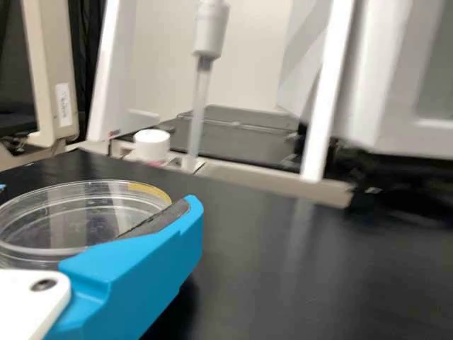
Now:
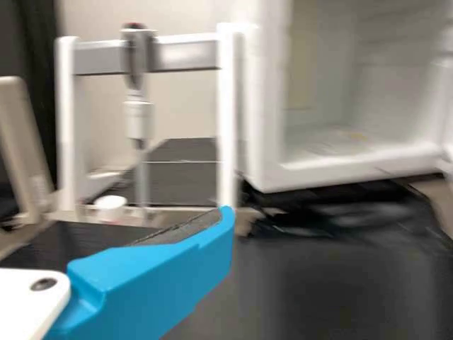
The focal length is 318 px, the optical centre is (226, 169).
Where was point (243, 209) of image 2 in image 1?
[321, 179]
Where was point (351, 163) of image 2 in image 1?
out of view
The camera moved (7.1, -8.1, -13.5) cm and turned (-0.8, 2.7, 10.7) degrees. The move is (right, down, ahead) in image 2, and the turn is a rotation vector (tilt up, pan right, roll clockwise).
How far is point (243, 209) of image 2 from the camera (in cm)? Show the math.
Match in image 1: (321, 179)
Lens distortion: small
With the camera's turn undone = (321, 179) rotated by (0.8, -2.7, -10.7) degrees = (305, 158)
Parallax in x = 305 - 243 = 62 px
Pixels from centre = 305 - 226 = 79 px
Depth = (focal length * move right - pixels from centre * move ahead) / parallax = (318 * 7.1 - 79 * (-13.5)) / 62 = (2257.8 - (-1066.5)) / 62 = 3324.3 / 62 = 53.6 cm
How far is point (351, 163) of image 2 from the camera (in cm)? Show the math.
Match in image 1: out of view, so can't triangulate
Depth ~ 48.1 cm
